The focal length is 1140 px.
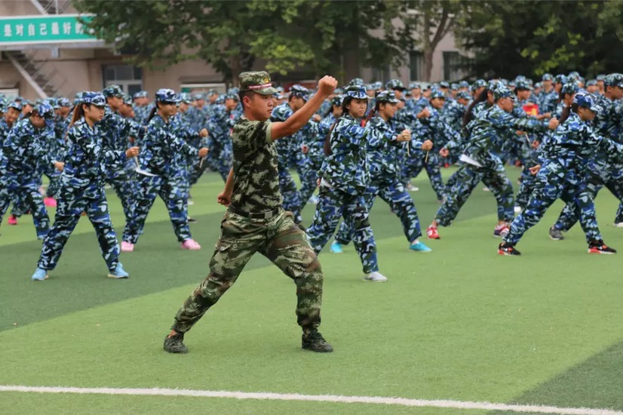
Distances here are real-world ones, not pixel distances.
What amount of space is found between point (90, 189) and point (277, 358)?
14.4 feet

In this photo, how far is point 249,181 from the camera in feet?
26.0

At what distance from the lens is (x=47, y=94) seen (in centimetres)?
4981

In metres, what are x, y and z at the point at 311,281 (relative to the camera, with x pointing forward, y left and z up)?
(8.05, 0.00, -0.52)

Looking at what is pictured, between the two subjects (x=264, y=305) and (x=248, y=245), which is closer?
(x=248, y=245)

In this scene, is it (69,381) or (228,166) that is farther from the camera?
(228,166)

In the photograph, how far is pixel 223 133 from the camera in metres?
23.4

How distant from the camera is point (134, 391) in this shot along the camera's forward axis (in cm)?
709

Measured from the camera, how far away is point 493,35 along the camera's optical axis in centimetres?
4322

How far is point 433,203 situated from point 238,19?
2497cm

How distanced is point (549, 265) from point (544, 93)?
1639 cm

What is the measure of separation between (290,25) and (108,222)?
33.9m

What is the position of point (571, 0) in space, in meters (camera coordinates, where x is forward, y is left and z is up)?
(42.12, -9.59, 7.64)

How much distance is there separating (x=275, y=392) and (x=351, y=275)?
5.14 meters

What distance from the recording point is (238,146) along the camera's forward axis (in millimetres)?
7816

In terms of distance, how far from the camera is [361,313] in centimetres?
970

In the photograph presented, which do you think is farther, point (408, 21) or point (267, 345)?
point (408, 21)

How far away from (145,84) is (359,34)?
11.3 m

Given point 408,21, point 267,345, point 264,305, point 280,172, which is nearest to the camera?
point 267,345

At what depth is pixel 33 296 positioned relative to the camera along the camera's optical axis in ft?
36.3

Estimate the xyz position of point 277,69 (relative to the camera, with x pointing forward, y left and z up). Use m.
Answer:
(42.78, 1.29, 5.19)

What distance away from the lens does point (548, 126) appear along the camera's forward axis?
13.5 meters

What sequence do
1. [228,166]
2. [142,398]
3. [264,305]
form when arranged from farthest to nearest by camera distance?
[228,166] → [264,305] → [142,398]
